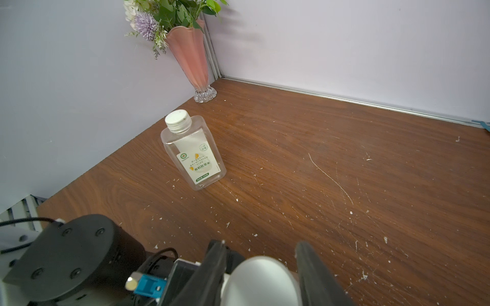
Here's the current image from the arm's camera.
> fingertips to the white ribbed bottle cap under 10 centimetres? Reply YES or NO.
NO.
